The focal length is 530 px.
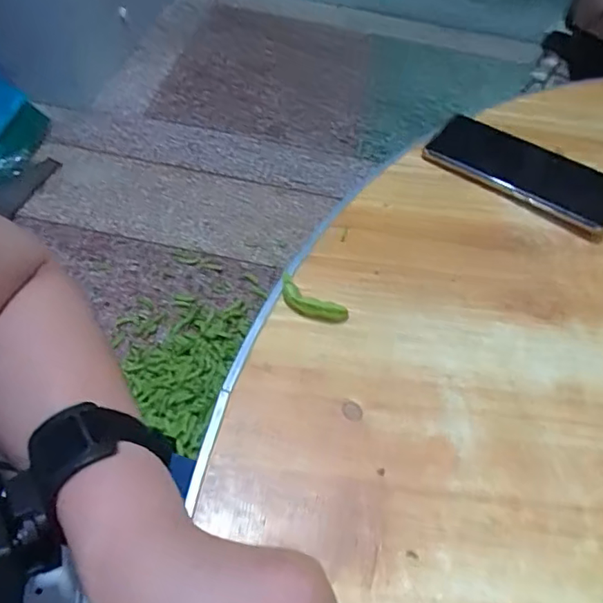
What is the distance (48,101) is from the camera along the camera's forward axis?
1480 millimetres

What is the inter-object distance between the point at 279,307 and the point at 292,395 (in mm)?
66

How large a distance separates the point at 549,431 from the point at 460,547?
98 millimetres

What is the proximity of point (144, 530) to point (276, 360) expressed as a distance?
0.500 ft

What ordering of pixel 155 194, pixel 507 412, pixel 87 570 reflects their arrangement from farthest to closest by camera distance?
pixel 155 194 → pixel 507 412 → pixel 87 570

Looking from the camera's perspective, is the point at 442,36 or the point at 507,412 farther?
the point at 442,36

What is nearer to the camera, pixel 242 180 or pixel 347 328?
pixel 347 328

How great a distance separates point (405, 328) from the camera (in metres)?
0.362

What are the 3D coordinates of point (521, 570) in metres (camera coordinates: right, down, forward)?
(0.116, 0.142, 0.277)

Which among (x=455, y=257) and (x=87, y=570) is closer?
(x=87, y=570)

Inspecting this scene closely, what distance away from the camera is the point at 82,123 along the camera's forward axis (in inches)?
56.83

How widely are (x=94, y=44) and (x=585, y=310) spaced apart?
1548 mm

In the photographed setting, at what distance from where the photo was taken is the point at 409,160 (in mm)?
464

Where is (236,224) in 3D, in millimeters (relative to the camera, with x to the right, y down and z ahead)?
(-166, -198, 1362)

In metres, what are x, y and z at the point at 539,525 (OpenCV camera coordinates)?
(0.132, 0.124, 0.292)

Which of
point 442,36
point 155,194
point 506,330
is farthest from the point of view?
point 442,36

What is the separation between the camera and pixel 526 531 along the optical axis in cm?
29.0

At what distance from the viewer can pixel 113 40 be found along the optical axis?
4.967 ft

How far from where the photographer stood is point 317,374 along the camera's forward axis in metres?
0.339

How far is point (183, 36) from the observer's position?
157.4 centimetres

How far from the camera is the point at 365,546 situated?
278mm

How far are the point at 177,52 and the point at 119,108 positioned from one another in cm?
24.7

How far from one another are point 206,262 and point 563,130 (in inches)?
36.42
